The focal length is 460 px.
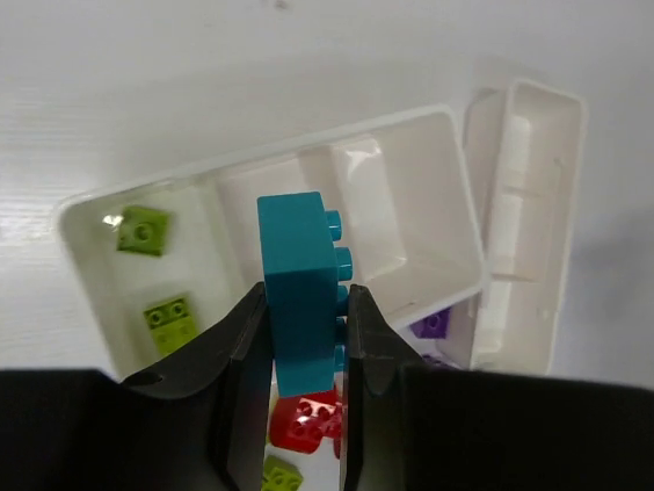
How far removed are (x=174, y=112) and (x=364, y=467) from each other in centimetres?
32.7

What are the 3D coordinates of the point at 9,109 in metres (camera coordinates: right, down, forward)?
(-0.210, -0.090, 0.295)

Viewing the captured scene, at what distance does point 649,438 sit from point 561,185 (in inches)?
18.00

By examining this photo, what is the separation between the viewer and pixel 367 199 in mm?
402

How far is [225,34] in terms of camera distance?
1.135ft

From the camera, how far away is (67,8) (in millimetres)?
304

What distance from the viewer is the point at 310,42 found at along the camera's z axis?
37.3 centimetres

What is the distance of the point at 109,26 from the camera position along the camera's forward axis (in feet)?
1.03

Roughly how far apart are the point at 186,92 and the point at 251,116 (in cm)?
5.2

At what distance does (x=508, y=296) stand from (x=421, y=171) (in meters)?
0.19

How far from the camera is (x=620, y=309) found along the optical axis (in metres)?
0.56

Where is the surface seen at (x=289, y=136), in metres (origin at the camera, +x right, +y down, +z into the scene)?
(-0.031, -0.089, 0.373)

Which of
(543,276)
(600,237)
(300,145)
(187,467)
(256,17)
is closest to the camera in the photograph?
(187,467)

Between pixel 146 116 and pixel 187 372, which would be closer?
pixel 187 372

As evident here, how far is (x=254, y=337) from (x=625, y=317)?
601 millimetres

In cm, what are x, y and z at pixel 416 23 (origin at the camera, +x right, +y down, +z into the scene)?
(8.1, -20.1, 41.1)

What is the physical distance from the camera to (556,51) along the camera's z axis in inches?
18.88

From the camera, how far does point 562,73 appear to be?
48.7cm

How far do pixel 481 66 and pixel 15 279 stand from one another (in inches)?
17.16

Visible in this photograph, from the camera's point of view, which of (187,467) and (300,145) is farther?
(300,145)

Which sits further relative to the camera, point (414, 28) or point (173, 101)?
point (414, 28)

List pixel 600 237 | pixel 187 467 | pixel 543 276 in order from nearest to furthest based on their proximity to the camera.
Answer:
pixel 187 467 < pixel 543 276 < pixel 600 237

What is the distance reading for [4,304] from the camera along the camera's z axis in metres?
0.30
